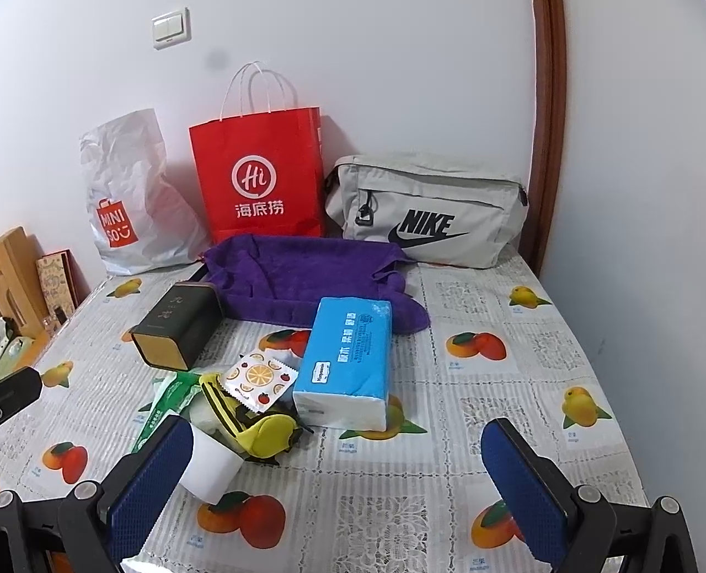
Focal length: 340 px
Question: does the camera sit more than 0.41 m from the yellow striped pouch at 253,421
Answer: No.

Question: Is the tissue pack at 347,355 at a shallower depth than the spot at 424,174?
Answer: Yes.

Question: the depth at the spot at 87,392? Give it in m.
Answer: 0.348 m.

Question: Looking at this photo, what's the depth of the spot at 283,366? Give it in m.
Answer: 0.345 m.

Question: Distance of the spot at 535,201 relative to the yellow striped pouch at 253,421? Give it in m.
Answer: 0.747 m.

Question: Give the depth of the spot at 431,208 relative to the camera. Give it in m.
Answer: 0.570 m.

